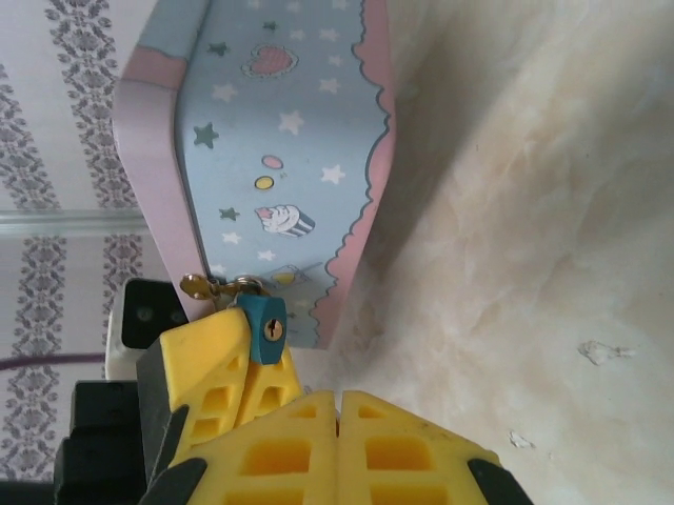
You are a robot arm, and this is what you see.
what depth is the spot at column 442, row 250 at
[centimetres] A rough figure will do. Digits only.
19
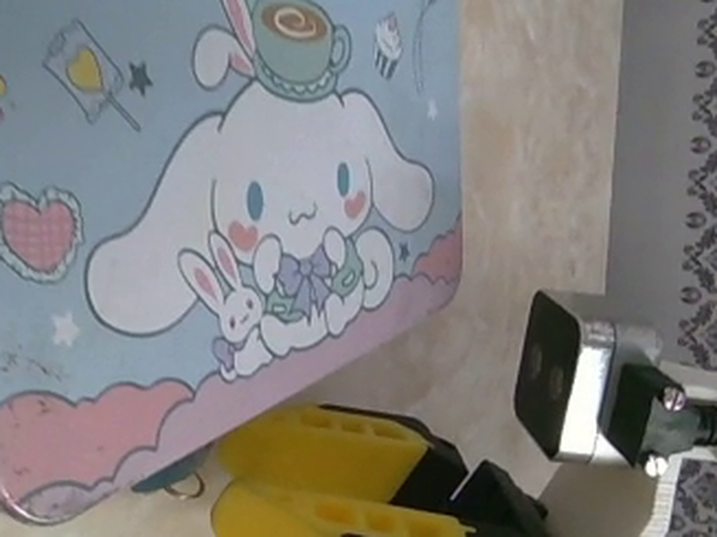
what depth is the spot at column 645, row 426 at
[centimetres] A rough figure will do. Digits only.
23
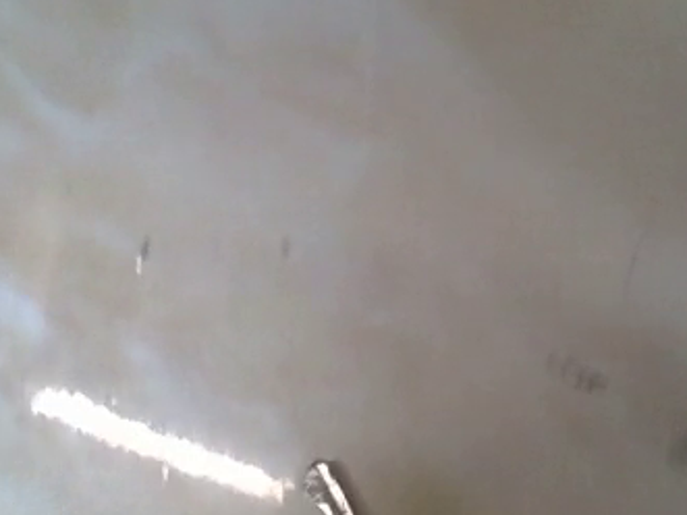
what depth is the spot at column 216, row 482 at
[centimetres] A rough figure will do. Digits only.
9
